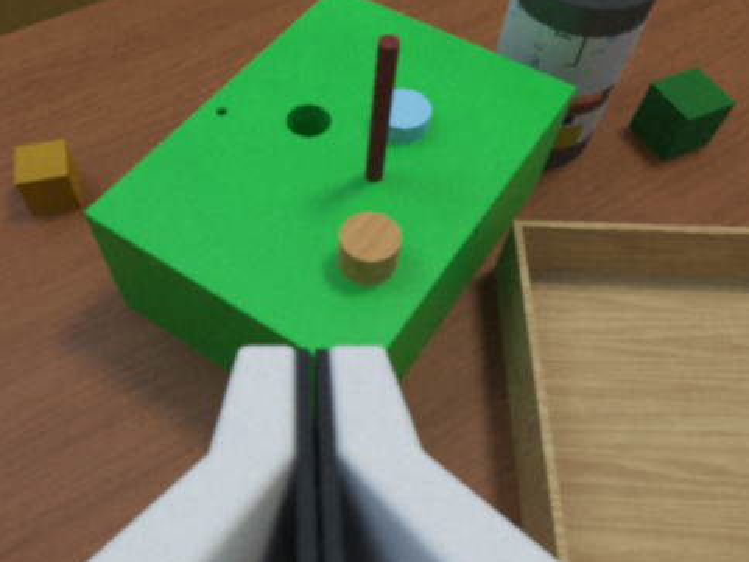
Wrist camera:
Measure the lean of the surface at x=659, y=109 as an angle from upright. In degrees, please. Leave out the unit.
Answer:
0
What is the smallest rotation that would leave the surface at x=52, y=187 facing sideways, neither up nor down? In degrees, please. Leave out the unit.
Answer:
0
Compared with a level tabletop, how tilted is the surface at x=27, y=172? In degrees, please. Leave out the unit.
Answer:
0
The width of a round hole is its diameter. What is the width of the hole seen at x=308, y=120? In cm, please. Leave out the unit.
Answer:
2
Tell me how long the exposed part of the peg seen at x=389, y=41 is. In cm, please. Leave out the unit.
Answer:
6
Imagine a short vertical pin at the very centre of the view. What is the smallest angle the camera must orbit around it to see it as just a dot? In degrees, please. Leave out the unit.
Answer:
34
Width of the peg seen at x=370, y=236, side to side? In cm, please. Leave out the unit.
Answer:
2
